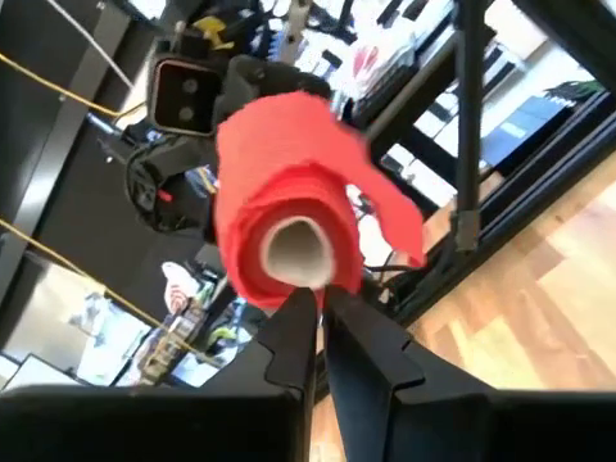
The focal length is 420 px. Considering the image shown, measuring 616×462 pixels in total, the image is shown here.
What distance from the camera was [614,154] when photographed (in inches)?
16.90

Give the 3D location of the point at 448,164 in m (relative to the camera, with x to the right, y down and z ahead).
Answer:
(0.423, -0.201, 1.304)

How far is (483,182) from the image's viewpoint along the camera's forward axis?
56.7 centimetres

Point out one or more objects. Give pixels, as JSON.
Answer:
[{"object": "roll", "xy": [286, 220]}]

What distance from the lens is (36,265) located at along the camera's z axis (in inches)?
148.77

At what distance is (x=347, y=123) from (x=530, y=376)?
1.987ft

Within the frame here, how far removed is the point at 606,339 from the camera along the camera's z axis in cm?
32.3

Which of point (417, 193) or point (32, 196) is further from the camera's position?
point (32, 196)

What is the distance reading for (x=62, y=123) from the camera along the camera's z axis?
3.197 metres

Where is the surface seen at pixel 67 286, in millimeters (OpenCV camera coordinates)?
(-2353, 545, 3843)

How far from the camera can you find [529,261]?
43.6 centimetres

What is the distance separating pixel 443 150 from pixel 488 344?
0.971m

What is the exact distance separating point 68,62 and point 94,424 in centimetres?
371.8

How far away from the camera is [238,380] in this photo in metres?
0.059

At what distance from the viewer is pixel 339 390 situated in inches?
3.41

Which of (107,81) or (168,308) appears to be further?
(168,308)

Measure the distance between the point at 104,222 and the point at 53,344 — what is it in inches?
65.21

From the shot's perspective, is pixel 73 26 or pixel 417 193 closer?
pixel 417 193
